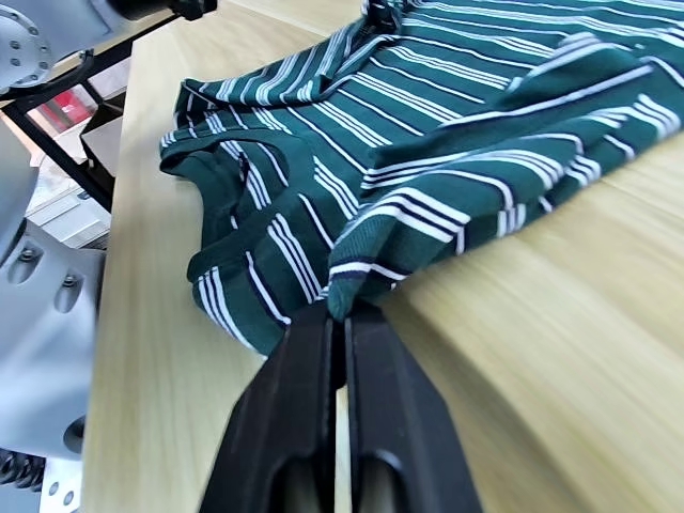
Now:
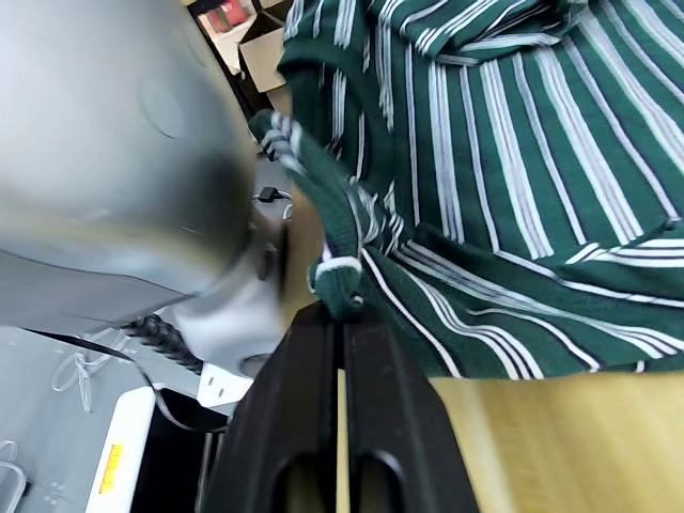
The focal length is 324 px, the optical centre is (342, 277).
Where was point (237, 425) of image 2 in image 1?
on the gripper
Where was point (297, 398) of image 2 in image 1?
on the gripper
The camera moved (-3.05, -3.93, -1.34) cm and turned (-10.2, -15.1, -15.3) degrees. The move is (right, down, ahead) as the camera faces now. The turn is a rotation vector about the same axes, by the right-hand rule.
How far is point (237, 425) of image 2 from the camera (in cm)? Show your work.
Match in image 1: it moves with the camera, so can't triangulate
Estimated depth ≈ 6.2 cm
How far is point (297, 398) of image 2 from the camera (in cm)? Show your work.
Match in image 1: it moves with the camera, so can't triangulate
Estimated depth ≈ 6.3 cm
